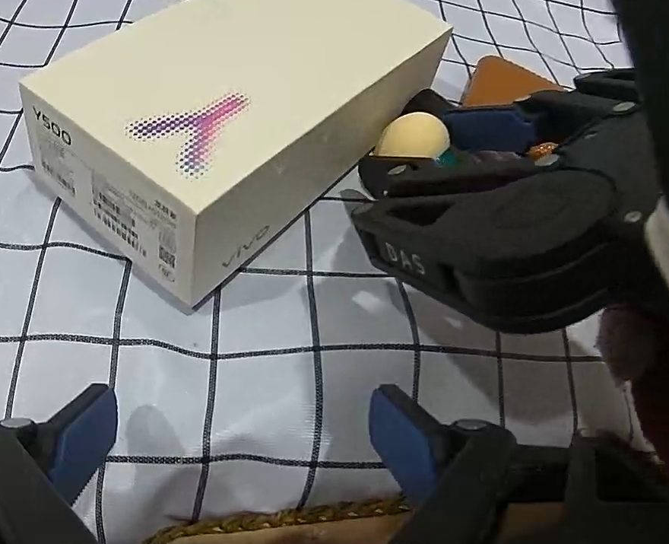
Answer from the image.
Seen from the camera, the surface at [126, 497] lies at a depth of 0.160 meters.
The actual distance between the surface at [130, 384] and the surface at [445, 309] is close to 0.117 meters.
Measured from the camera, the surface at [264, 7] is 0.232 meters away.
The distance between the lens and the surface at [115, 526] is 0.158 meters.
The surface at [144, 519] lies at a distance from the surface at [264, 7] of about 0.212 meters.
